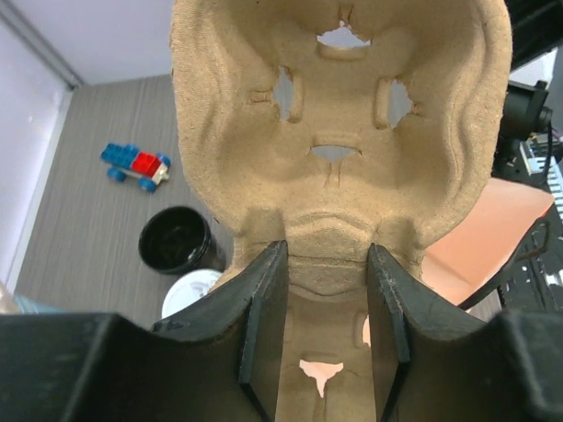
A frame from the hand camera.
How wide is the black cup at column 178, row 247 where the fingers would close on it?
Approx. 3.8 in.

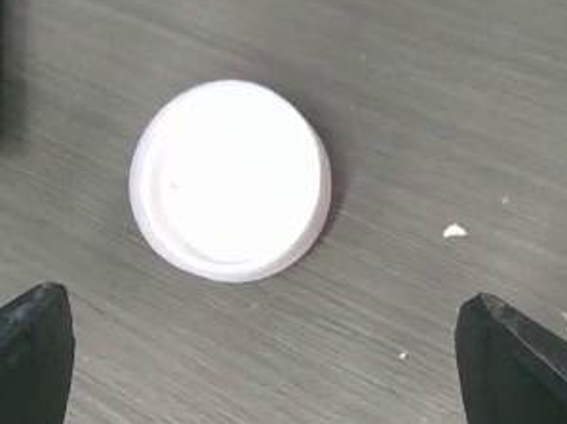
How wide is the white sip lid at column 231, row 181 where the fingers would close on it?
Approx. 3.9 in.

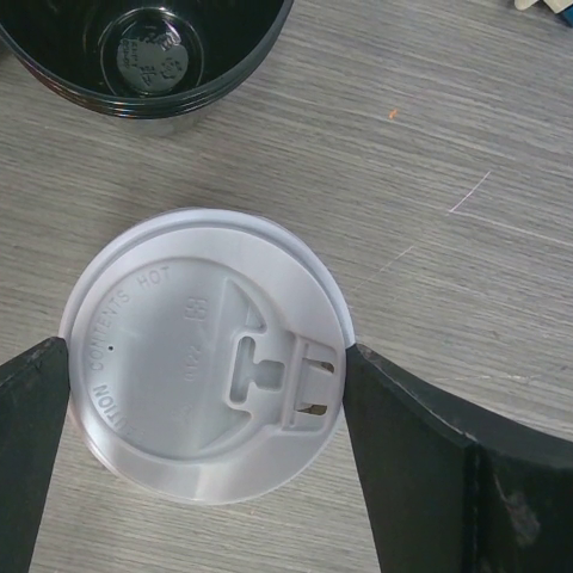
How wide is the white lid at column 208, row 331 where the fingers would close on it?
Approx. 3.1 in.

